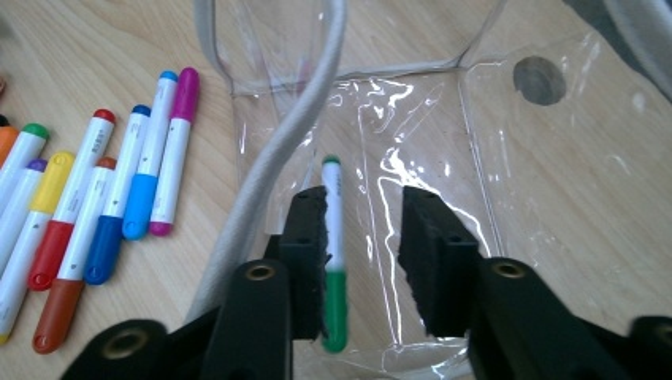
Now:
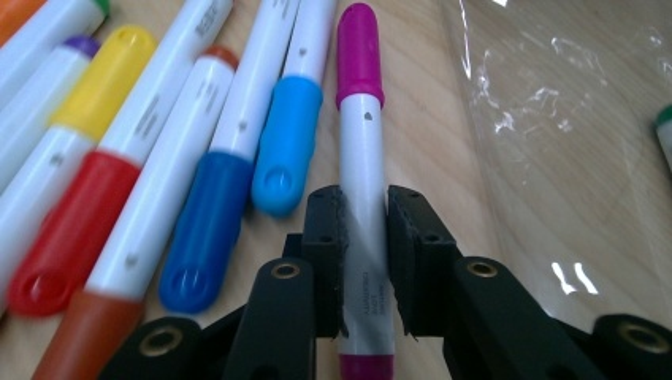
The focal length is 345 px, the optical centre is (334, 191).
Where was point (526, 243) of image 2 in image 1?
[257, 240]
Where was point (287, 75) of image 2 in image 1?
[137, 173]
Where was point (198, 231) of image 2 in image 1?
[99, 252]
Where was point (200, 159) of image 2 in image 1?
[98, 219]
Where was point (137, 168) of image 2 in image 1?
[71, 226]
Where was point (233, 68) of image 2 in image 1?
[113, 171]
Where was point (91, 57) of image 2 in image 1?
[43, 173]
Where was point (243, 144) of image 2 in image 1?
[116, 211]
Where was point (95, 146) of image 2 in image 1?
[51, 218]
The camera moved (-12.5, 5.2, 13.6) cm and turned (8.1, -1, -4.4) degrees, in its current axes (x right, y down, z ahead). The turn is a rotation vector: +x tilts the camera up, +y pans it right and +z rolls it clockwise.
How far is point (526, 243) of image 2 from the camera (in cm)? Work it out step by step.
Same point in image 1: (257, 240)
Lens distortion: small
Without the rotation = (257, 240) rotated by (-8.1, 1, 4.4) degrees = (256, 285)
Disparity in x = 256 - 526 = -270 px
Pixels from centre = 256 - 334 = -78 px
Depth = (focal length * move right - pixels from centre * move ahead) / disparity = (345 * (-12.5) - (-78) * 13.6) / (-270) = (-4312.5 - (-1060.8)) / (-270) = -3251.7 / (-270) = 12.0 cm
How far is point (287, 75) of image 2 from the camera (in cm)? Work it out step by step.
Same point in image 1: (137, 173)
Lens distortion: small
Without the rotation = (137, 173) rotated by (-8.1, 1, 4.4) degrees = (145, 207)
Disparity in x = 145 - 287 = -142 px
Pixels from centre = 145 - 334 = -189 px
Depth = (focal length * move right - pixels from centre * move ahead) / disparity = (345 * (-12.5) - (-189) * 13.6) / (-142) = (-4312.5 - (-2570.4)) / (-142) = -1742.1 / (-142) = 12.3 cm
